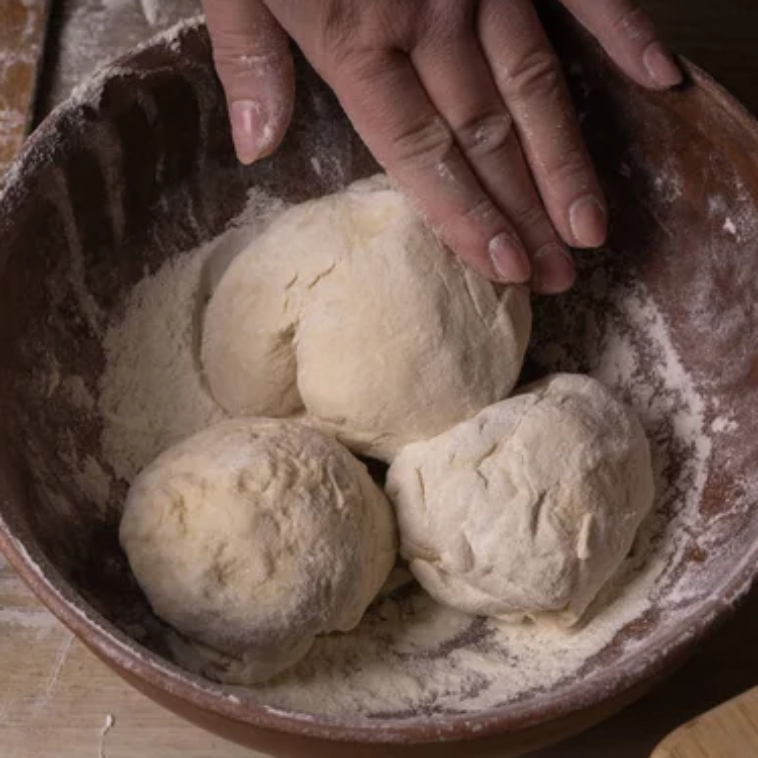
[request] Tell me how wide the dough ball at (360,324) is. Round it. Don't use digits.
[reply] Eleven centimetres.
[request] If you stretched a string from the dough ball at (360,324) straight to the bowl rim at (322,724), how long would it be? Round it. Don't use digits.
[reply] Fifteen centimetres.
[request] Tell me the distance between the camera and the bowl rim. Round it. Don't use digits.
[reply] Sixty centimetres.
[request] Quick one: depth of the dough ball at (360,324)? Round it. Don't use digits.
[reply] Sixty-eight centimetres.
